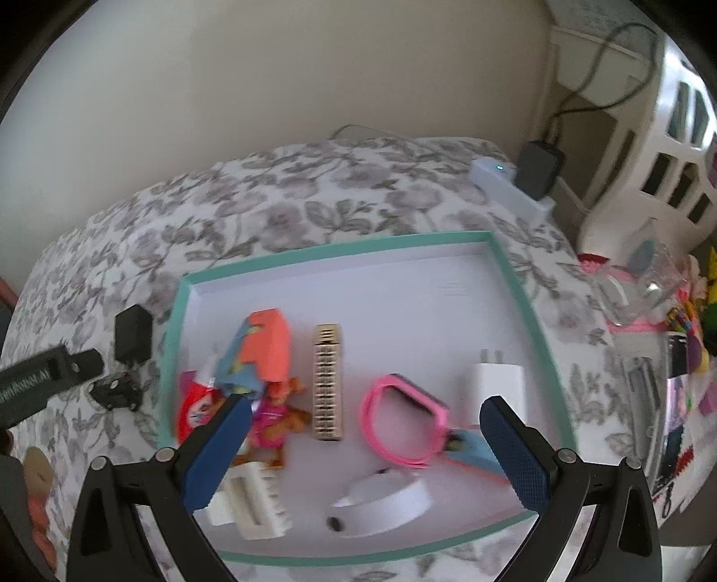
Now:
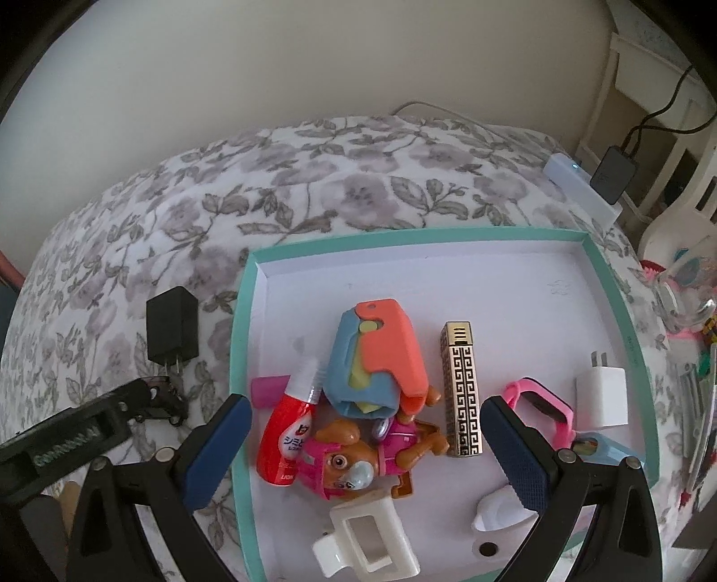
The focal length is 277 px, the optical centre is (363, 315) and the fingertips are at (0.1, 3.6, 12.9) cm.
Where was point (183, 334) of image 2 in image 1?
[138, 340]
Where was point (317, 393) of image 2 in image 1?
[214, 381]
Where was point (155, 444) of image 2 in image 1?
[119, 427]
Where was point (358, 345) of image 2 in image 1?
[241, 344]
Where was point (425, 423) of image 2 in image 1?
[297, 408]
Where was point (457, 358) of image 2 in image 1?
[320, 355]
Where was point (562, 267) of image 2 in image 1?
[463, 269]
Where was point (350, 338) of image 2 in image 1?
[239, 339]
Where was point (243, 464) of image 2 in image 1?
[169, 435]
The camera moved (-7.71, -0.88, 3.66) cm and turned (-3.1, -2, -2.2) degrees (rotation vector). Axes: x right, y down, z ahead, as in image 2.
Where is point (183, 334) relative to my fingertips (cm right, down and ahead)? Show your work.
In image 1: (138, 340)
Lens distortion: too large to triangulate
Depth ≈ 16.9 cm
Right of the camera ≈ -13.0 cm
Down from the camera ≈ 1.3 cm
From the fingertips = (right, down, depth) - fingertips = (-13.0, 1.3, 16.9) - (0.1, 3.6, 12.9) = (-13.1, -2.3, 4.0) cm
Would closing now pinch that exact spot? no
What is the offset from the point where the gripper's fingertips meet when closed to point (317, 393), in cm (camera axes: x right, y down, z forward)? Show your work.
In image 1: (214, 381)
Lens distortion: too large to triangulate
Depth ≈ 14.3 cm
Right of the camera ≈ -2.5 cm
Down from the camera ≈ 4.2 cm
From the fingertips = (right, down, depth) - fingertips = (-2.5, 4.2, 14.3) - (0.1, 3.6, 12.9) = (-2.6, 0.6, 1.4) cm
Would closing now pinch that exact spot? maybe
